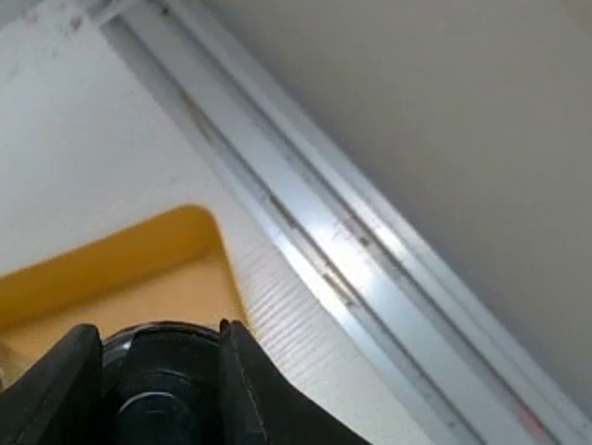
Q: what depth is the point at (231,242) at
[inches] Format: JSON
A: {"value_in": 15.9}
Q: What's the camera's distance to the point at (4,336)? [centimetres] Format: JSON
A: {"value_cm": 38.2}
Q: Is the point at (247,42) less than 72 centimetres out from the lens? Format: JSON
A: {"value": true}
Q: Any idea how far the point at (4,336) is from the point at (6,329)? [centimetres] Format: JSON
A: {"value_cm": 0.4}
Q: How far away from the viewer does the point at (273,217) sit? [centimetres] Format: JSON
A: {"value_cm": 43.1}
